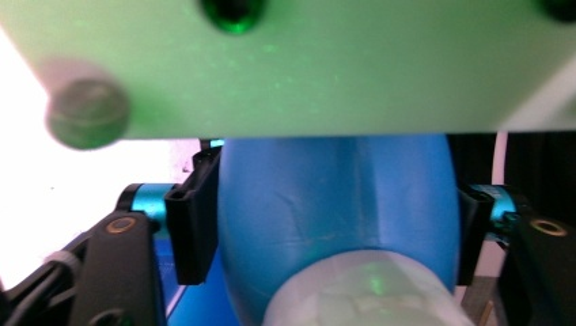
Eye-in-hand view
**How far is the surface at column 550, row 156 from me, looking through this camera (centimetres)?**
34.5 cm

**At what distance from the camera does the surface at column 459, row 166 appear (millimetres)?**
412 mm

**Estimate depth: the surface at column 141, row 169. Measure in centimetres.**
32.3 cm

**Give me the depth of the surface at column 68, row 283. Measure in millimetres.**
64 mm

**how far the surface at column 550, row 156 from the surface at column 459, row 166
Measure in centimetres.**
9.7 cm

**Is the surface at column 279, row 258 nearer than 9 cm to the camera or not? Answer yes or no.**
Yes

